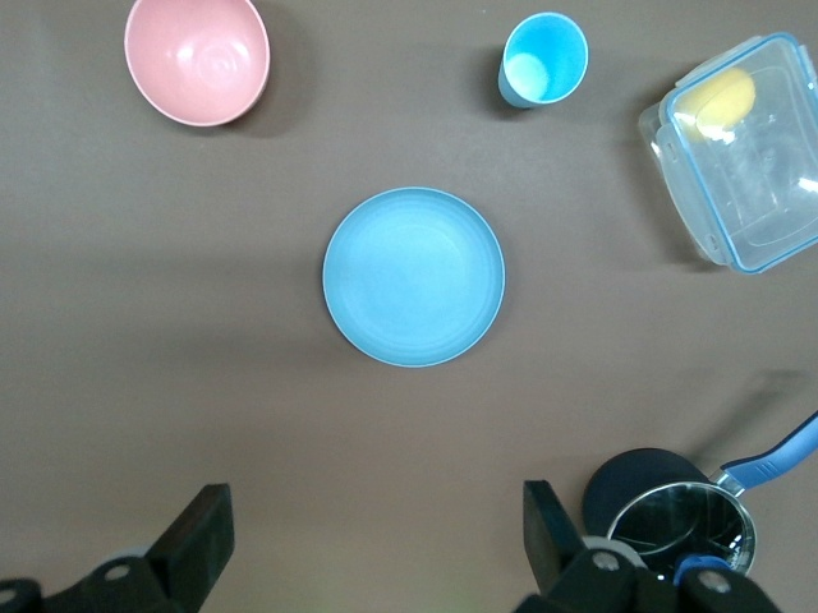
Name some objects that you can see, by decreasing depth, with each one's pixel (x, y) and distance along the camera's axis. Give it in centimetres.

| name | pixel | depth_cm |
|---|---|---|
| blue plate | [413, 276] | 56.2 |
| blue cup | [545, 59] | 50.6 |
| pink bowl | [200, 63] | 50.0 |
| clear plastic container | [734, 144] | 49.4 |
| yellow lemon | [711, 109] | 47.7 |

